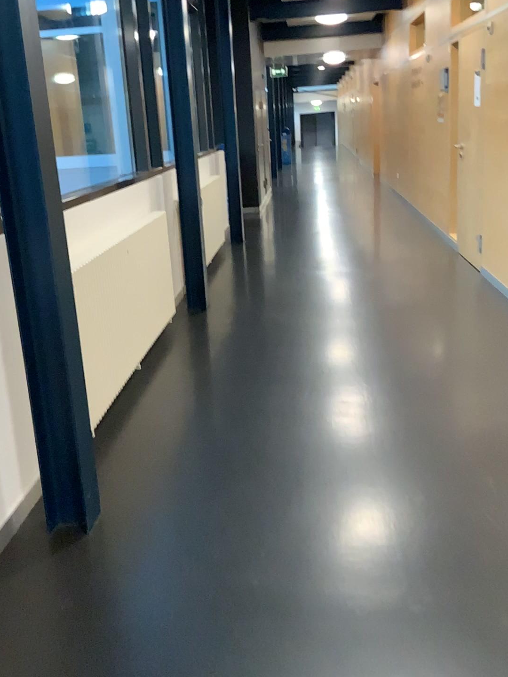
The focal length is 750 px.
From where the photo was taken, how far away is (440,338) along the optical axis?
15.5ft

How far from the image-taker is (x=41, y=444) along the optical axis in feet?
8.95

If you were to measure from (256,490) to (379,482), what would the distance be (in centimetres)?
49

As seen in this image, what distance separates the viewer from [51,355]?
8.55 ft

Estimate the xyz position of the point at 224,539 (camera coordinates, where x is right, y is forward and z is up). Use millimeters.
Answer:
(-104, 2663, -704)

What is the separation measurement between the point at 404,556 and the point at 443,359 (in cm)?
205

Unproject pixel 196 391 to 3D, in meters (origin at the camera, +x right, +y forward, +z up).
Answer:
(-0.31, 4.10, -0.29)

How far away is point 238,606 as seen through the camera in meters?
2.29

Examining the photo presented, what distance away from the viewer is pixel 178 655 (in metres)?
2.10

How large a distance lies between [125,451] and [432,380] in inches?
66.5

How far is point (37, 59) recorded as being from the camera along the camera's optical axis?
7.69 ft

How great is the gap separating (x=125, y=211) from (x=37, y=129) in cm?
177

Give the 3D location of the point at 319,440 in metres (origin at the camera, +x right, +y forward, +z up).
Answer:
(0.30, 3.42, -0.46)

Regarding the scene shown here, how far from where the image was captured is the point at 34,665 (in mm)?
2077

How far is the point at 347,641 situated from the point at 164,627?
1.74 feet

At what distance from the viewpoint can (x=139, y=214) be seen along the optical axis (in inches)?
173

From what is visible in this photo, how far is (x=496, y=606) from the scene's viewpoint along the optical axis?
7.33 ft
